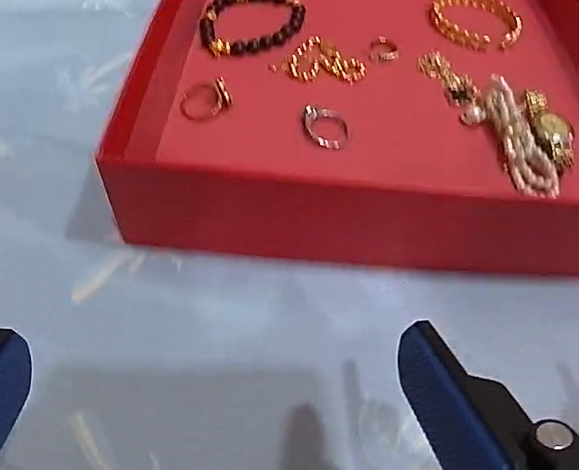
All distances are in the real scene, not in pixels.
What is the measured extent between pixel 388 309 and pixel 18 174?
0.167 metres

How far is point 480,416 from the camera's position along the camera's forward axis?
0.276 ft

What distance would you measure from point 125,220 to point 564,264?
0.168 meters

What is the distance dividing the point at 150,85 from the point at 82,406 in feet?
0.427

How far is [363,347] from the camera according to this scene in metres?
0.175

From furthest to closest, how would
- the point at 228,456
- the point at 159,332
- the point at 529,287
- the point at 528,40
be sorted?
1. the point at 528,40
2. the point at 529,287
3. the point at 159,332
4. the point at 228,456

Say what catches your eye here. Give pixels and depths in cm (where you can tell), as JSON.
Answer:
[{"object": "dark bead bracelet", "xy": [254, 26]}, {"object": "red tray", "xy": [391, 223], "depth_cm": 17.1}, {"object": "gold bangle", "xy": [477, 19]}, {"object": "gold chain", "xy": [323, 64]}]

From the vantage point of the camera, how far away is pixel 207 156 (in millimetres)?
226

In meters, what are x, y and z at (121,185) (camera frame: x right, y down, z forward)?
(-0.054, -0.016, 0.166)

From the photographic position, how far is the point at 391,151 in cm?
23.4

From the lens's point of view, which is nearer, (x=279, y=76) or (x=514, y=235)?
(x=514, y=235)

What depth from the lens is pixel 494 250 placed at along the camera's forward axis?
182 mm

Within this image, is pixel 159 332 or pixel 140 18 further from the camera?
pixel 140 18

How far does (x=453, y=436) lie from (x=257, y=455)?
0.075m

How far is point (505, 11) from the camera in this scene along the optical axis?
29.9 centimetres

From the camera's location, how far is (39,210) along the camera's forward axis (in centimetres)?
20.2

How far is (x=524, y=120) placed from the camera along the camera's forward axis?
22.8 cm

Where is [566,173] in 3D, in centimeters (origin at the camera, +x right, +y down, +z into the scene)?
(13.6, -2.6, 23.1)
